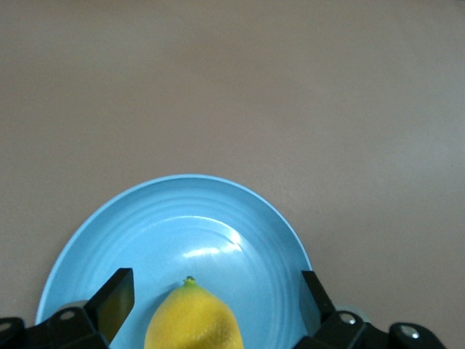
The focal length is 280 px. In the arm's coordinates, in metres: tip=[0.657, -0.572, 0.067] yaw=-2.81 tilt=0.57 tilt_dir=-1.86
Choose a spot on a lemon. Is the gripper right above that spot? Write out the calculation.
Lemon: pixel (192, 319)
Where the gripper would land: (204, 284)
Offset right in the image ≈ -0.012 m
Offset up in the image ≈ -0.018 m
Image right, in the arm's axes = (cos(yaw), sin(yaw)) = (cos(-2.81), sin(-2.81)) = (-0.946, -0.326)
Image up, in the arm's axes = (-sin(yaw), cos(yaw)) = (0.326, -0.946)
Move = offset right * image right + offset up * image up = -0.012 * (-0.946, -0.326) + (-0.018) * (0.326, -0.946) = (0.005, 0.021) m
Goal = tip + move = (0.657, -0.572) + (0.005, 0.021) = (0.662, -0.551) m
Length of the move = sqrt(0.005^2 + 0.021^2) = 0.022 m
Lined up (within 0.02 m)? 0.022 >= 0.02, so no
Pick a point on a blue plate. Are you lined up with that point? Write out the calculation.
Blue plate: pixel (202, 227)
Where the gripper would land: (204, 284)
Offset right in the image ≈ 0.004 m
Offset up in the image ≈ 0.045 m
Image right, in the arm's axes = (cos(yaw), sin(yaw)) = (cos(-2.81), sin(-2.81)) = (-0.946, -0.326)
Image up, in the arm's axes = (-sin(yaw), cos(yaw)) = (0.326, -0.946)
Move = offset right * image right + offset up * image up = 0.004 * (-0.946, -0.326) + 0.045 * (0.326, -0.946) = (0.011, -0.044) m
Goal = tip + move = (0.657, -0.572) + (0.011, -0.044) = (0.668, -0.616) m
Length of the move = sqrt(0.011^2 + (-0.044)^2) = 0.045 m
Lined up (within 0.02 m)? 0.045 >= 0.02, so no
